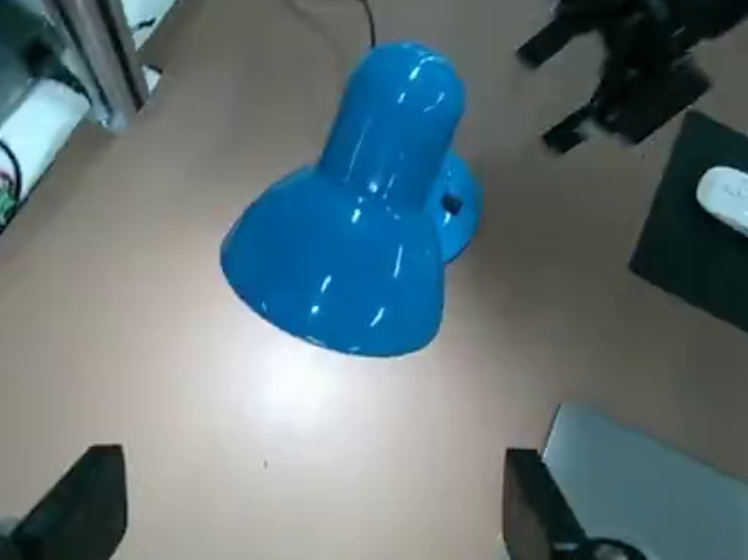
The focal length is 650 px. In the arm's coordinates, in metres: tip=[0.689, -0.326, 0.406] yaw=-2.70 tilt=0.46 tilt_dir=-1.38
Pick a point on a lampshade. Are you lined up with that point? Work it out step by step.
Lampshade: pixel (362, 231)
Spot straight below the gripper: (290, 461)
Error right in the picture ≈ 0.023 m
Error up in the picture ≈ 0.094 m
Picture right, in the arm's axes = (cos(yaw), sin(yaw)) = (cos(-2.70), sin(-2.70)) = (-0.904, -0.427)
Picture up, in the arm's axes = (-sin(yaw), cos(yaw)) = (0.427, -0.904)
Move = error right × picture right + error up × picture up = 0.023 × (-0.904, -0.427) + 0.094 × (0.427, -0.904) = (0.019, -0.095) m
Goal = tip + move = (0.689, -0.326) + (0.019, -0.095) = (0.708, -0.421) m
Length of the move = √(0.019² + (-0.095)²) = 0.097 m
Lined up (within 0.02 m)? 0.097 ≥ 0.02, so no
